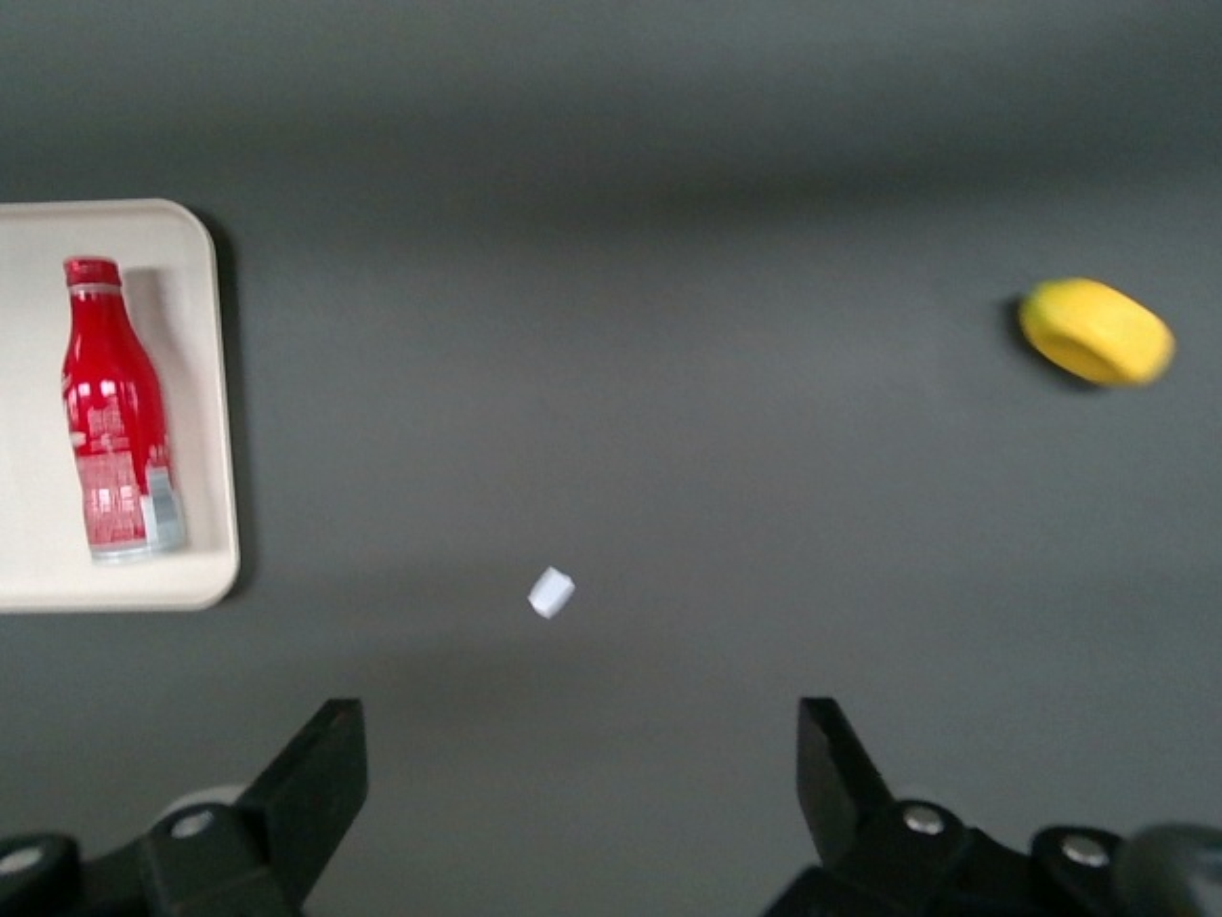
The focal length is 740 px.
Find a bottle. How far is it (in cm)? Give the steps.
Position in the image: (111, 392)
Opposite edges: (89, 256), (139, 557)
Size in the image = √((139 - 89)² + (557 - 256)²) = 305 px
Actual size ≈ 19.3 cm
Depth = focal length · actual size / size in the image = 740 · 19.3 / 305 = 46.8 cm
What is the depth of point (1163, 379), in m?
0.479
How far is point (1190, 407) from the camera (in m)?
0.481
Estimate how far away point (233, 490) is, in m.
0.500
